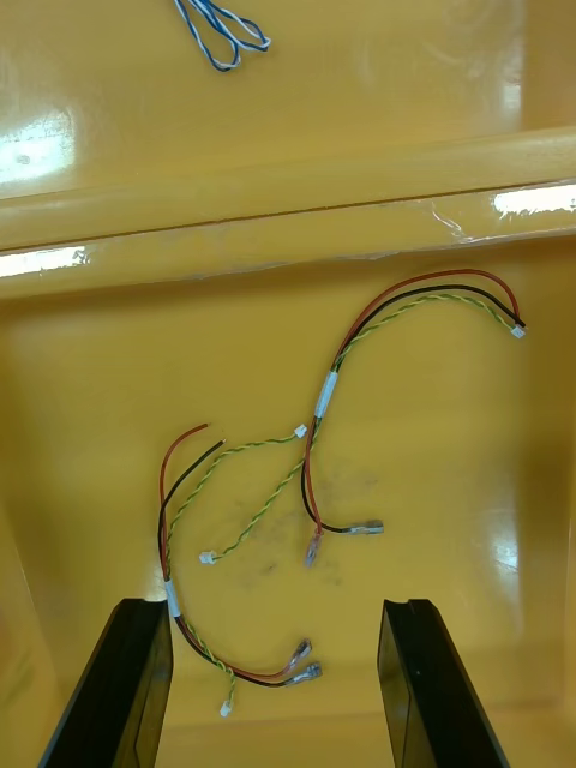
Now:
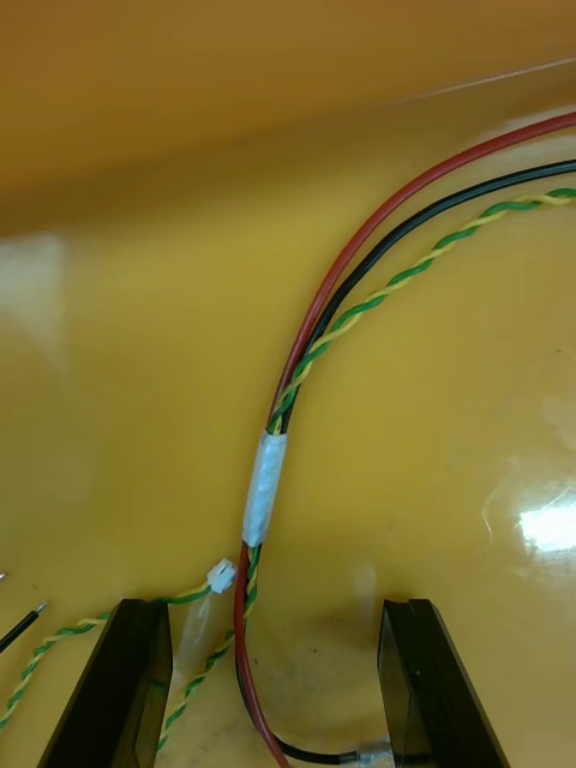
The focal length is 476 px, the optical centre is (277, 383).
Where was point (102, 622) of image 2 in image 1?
[248, 448]
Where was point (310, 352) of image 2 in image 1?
[351, 342]
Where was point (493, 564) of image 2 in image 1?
[416, 441]
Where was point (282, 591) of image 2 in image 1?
[326, 442]
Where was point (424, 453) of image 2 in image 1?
[390, 387]
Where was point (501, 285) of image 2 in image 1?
[424, 324]
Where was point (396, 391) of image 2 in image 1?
[382, 361]
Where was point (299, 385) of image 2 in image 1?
[344, 355]
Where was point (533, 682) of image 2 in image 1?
[431, 502]
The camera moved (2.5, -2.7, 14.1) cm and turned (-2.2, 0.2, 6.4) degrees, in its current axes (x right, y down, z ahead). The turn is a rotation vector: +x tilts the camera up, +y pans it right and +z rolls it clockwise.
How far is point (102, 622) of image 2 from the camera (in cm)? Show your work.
In image 1: (248, 448)
Lens distortion: small
With the camera's turn undone = (248, 448) rotated by (2.2, -0.2, -6.4) degrees = (253, 432)
Disparity in y = 432 - 622 = -190 px
Pixels from centre = 432 - 383 = 49 px
Depth = (focal length * move down - pixels from centre * move ahead) / disparity = (476 * (-2.7) - 49 * 14.1) / (-190) = (-1285.2 - 690.9) / (-190) = -1976.1 / (-190) = 10.4 cm
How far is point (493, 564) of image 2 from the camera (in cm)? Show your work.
In image 1: (416, 441)
Lens distortion: small
With the camera's turn undone = (416, 441) rotated by (2.2, -0.2, -6.4) degrees = (418, 407)
Disparity in y = 407 - 564 = -157 px
Pixels from centre = 407 - 383 = 24 px
Depth = (focal length * move down - pixels from centre * move ahead) / disparity = (476 * (-2.7) - 24 * 14.1) / (-157) = (-1285.2 - 338.4) / (-157) = -1623.6 / (-157) = 10.3 cm
